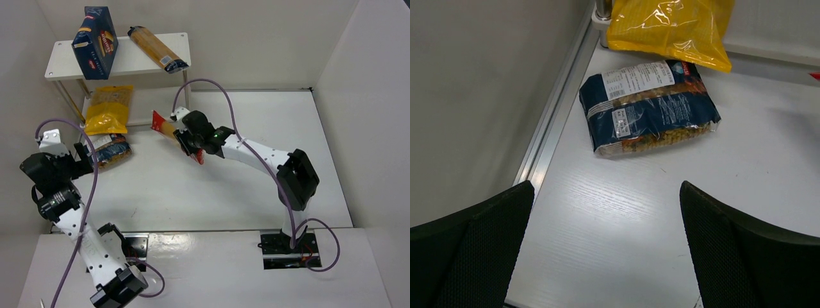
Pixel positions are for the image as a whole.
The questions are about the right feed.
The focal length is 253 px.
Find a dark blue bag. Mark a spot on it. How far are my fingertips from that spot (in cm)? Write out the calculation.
Where the fingertips would meet: at (604, 184), depth ~ 14.9 cm
Dark blue bag: at (650, 109), depth ~ 35.4 cm
Ahead = object depth - fingertip depth = 35.4 - 14.9 = 20.5 cm
Right of the fingertips ~ 5.6 cm
Down from the fingertips ~ -8.2 cm
Distance = sqrt(ahead**2 + right**2 + down**2) = sqrt(20.5**2 + 5.6**2 + (-8.2)**2) = 22.8 cm
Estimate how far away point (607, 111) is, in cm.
35.7
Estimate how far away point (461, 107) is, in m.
0.344
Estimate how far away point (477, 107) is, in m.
0.370
